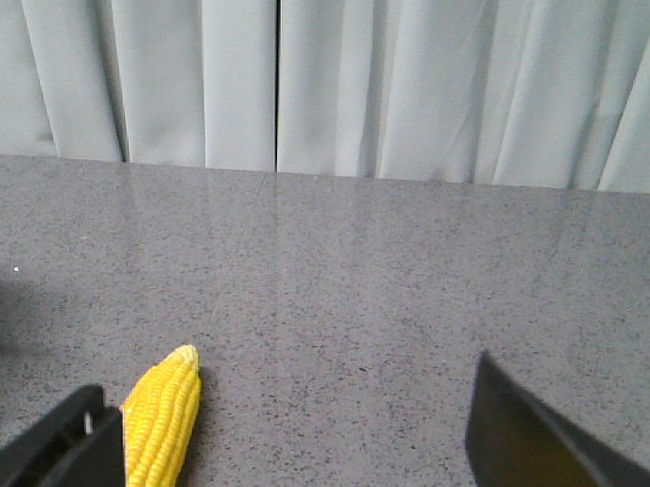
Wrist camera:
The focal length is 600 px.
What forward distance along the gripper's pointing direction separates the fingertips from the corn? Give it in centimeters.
19.5 centimetres
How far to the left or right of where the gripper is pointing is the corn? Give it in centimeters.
left 7.3 centimetres
